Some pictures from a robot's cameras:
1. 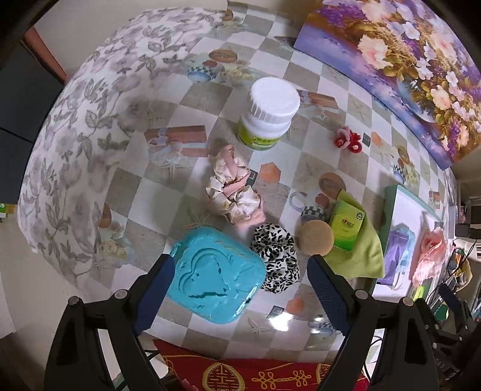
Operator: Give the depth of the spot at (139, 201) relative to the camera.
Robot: 0.231 meters.
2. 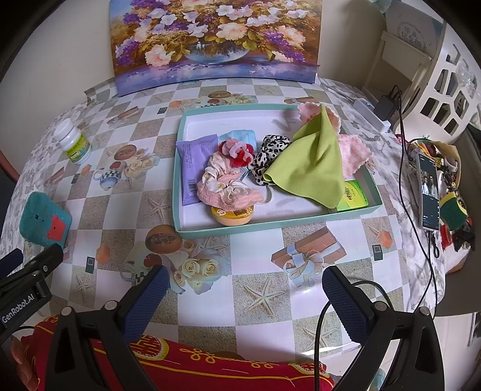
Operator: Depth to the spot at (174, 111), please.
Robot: 0.339 meters.
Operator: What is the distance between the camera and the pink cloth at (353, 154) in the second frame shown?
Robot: 0.265 meters.
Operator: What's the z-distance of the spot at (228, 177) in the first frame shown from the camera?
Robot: 0.224 meters.
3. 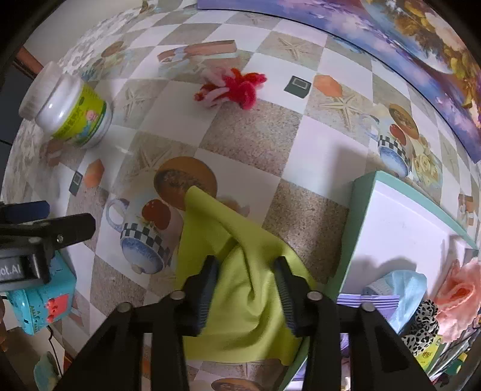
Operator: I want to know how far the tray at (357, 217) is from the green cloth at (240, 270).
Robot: 0.088 meters.
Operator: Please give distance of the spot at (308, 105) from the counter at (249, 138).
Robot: 0.064 meters.
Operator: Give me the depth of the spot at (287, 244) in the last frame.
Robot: 0.124 meters.
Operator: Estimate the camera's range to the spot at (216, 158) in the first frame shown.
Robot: 0.224 meters.
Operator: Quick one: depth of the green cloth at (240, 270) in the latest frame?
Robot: 0.122 meters.
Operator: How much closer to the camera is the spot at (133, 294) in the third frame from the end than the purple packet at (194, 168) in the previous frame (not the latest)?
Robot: 0.172 meters.
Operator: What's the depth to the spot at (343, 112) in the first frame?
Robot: 0.270 meters.
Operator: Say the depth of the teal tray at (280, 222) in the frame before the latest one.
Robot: 0.212 meters.
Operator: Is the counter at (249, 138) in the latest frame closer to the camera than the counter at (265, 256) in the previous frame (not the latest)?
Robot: Yes.
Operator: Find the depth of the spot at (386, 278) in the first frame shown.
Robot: 0.243 meters.
